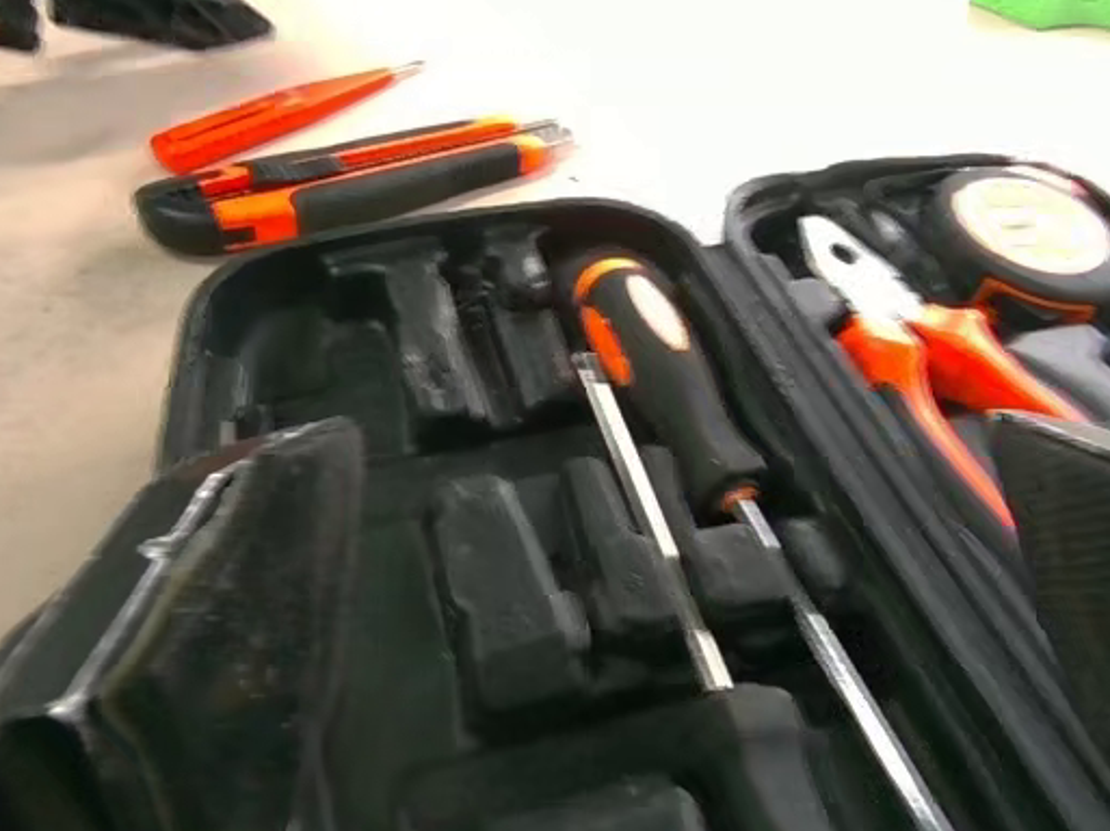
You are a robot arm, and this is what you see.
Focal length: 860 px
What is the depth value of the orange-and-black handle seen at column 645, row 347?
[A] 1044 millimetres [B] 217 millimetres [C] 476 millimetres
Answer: [B] 217 millimetres
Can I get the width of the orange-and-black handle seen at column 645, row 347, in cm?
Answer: 2.2 centimetres
